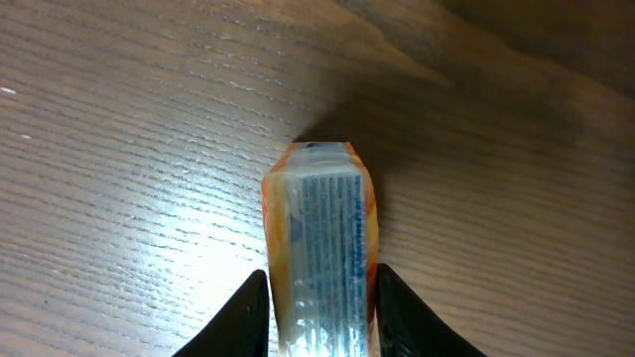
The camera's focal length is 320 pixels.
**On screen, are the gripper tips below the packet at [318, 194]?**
yes

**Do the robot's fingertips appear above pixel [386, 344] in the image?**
yes

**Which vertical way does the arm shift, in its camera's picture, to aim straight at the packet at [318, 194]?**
up

